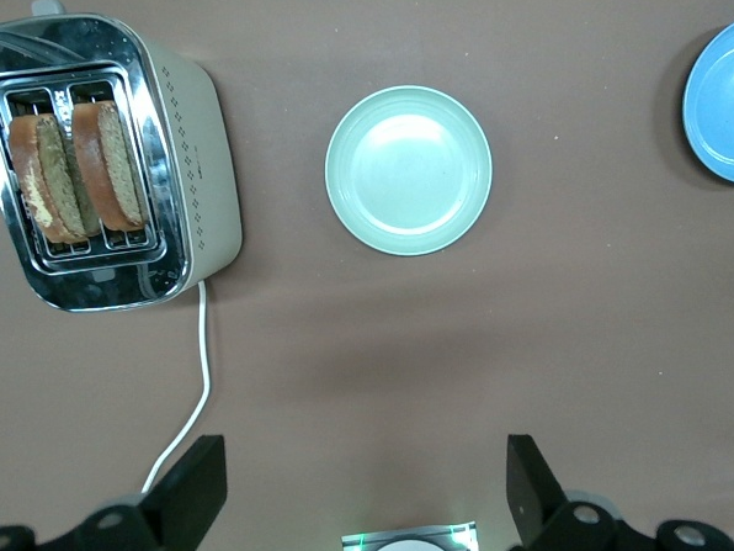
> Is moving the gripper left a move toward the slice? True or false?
true
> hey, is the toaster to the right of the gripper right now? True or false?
false
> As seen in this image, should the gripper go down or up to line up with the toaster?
up
